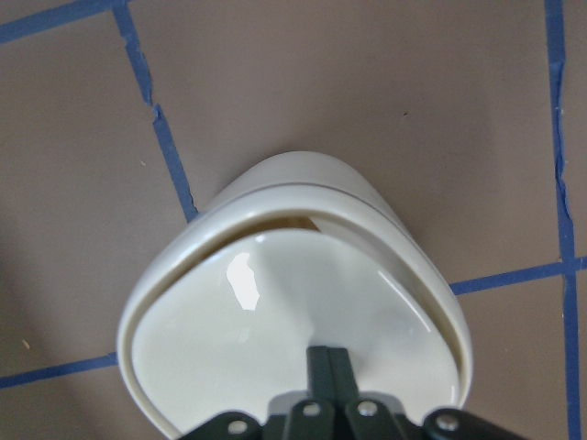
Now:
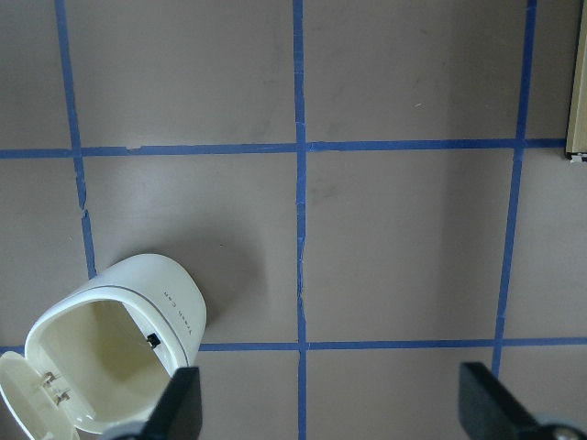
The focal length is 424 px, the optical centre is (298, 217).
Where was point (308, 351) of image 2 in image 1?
[580, 272]
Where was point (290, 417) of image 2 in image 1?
[553, 385]
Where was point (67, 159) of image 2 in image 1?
[102, 14]
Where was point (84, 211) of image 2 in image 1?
[155, 108]
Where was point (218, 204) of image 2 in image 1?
[391, 33]
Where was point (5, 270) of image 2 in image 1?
[54, 243]
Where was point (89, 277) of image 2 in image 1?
[188, 224]
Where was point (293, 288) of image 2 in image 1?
[546, 165]
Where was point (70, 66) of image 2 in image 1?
out of view
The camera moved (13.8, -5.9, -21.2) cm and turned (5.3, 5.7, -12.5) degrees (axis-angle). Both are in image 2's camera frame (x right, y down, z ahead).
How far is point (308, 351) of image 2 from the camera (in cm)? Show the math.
In image 1: (580, 272)
Lens distortion: small
With the camera's turn undone = (580, 272) rotated by (-5.3, -5.7, 12.5) degrees = (507, 362)
Disparity in x = 507 − 308 = 199 px
Pixels from centre = 507 − 298 = 209 px
Depth = (focal length × move right − pixels from centre × move ahead) ÷ disparity = (424 × 13.8 − 209 × (-21.2)) ÷ 199 = (5851.2 − (-4430.8)) ÷ 199 = 10282 ÷ 199 = 51.7 cm
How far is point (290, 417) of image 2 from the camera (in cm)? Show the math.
In image 1: (553, 385)
Lens distortion: small
With the camera's turn undone = (553, 385) rotated by (-5.3, -5.7, 12.5) degrees = (464, 470)
Disparity in x = 464 − 290 = 174 px
Pixels from centre = 464 − 298 = 166 px
Depth = (focal length × move right − pixels from centre × move ahead) ÷ disparity = (424 × 13.8 − 166 × (-21.2)) ÷ 174 = (5851.2 − (-3519.2)) ÷ 174 = 9370.4 ÷ 174 = 53.9 cm
